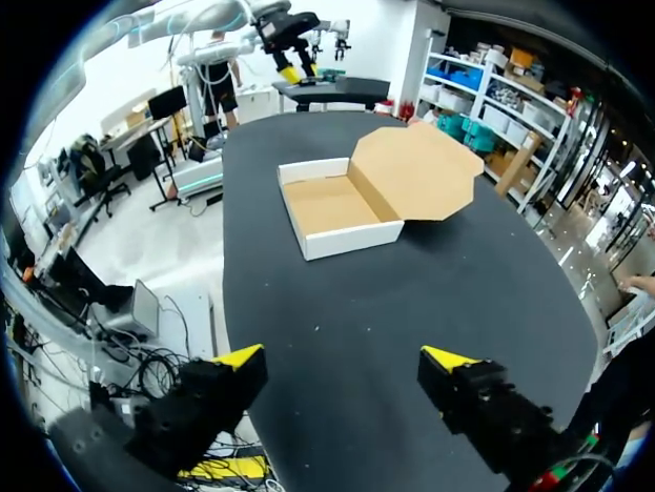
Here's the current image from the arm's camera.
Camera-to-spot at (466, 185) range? 27.5 cm
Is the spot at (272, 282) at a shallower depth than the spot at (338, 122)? Yes
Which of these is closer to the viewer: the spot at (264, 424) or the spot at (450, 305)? The spot at (264, 424)
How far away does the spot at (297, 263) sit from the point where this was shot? 29.0 cm
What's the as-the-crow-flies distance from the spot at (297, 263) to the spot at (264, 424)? 20.1 cm
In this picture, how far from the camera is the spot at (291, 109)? 245.7 cm
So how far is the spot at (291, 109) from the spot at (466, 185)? 284.3 cm
